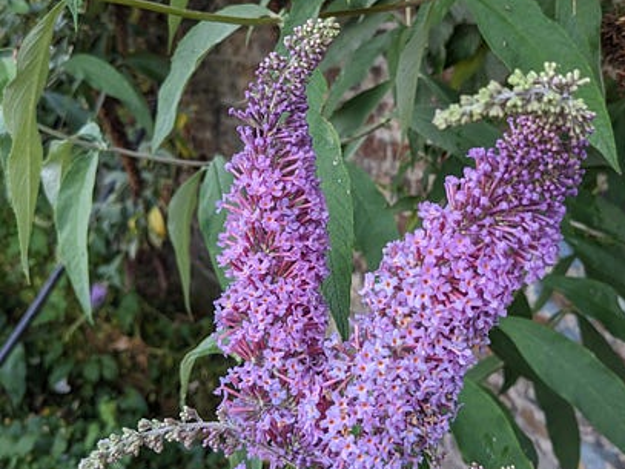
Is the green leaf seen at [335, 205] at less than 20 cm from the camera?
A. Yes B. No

B

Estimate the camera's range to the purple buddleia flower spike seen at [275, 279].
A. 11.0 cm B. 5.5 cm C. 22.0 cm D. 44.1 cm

D

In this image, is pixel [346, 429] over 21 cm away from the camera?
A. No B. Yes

B

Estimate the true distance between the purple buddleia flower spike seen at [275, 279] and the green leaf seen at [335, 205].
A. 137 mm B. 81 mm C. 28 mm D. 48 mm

D

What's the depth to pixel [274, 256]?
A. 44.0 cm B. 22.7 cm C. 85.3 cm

A

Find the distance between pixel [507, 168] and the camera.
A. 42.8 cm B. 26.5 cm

A

